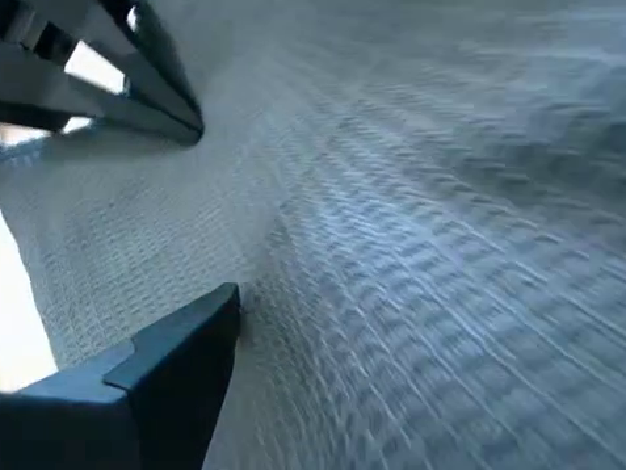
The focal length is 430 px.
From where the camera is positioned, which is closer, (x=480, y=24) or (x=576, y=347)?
(x=576, y=347)

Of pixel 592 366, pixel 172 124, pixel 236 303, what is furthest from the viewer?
pixel 172 124

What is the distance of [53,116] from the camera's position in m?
0.170

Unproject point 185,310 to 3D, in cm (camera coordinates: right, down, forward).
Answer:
(-2.6, 1.5, 8.8)

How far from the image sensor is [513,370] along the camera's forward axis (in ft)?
0.255

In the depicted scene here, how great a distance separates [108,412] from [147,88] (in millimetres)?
137

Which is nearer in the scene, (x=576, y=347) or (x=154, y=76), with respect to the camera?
(x=576, y=347)

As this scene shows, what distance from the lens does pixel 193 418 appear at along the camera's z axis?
79 mm

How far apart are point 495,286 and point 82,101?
6.25 inches

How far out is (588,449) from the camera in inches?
2.65

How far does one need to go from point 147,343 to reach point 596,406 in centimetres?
7.5

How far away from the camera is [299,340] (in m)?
0.106

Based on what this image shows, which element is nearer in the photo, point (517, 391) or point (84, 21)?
point (517, 391)

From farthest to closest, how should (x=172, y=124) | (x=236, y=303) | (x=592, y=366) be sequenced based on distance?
(x=172, y=124)
(x=236, y=303)
(x=592, y=366)

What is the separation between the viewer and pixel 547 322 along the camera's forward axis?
0.256ft

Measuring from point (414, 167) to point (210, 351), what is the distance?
6.2 cm

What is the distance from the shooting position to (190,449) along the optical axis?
0.256 feet

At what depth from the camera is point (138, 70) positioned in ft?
0.530

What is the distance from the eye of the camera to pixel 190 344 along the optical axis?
0.252ft

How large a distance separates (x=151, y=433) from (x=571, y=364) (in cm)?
7.0

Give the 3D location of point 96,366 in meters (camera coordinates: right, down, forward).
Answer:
(-0.033, 0.020, 0.066)

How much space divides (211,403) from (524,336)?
0.063 meters

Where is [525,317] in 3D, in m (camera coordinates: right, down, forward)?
(0.041, 0.016, 0.079)
